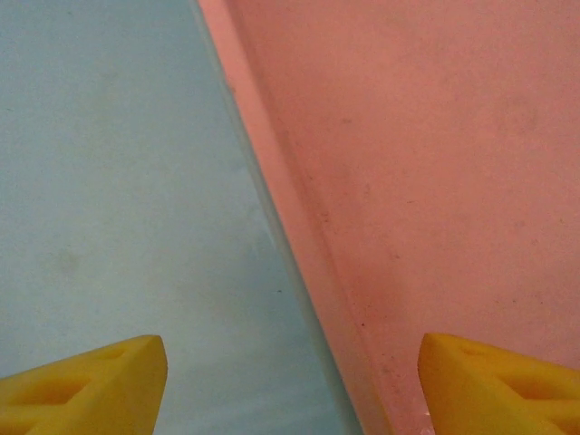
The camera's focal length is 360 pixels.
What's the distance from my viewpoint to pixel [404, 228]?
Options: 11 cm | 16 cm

16 cm

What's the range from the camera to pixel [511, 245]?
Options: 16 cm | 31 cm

16 cm

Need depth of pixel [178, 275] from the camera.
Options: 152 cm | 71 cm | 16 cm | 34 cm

16 cm

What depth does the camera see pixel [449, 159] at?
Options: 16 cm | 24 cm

16 cm

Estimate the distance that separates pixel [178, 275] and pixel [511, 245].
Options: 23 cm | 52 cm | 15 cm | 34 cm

15 cm

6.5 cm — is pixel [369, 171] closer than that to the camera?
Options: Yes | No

No

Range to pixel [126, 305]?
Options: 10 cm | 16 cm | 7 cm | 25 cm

16 cm

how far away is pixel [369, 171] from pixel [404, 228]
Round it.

3 cm

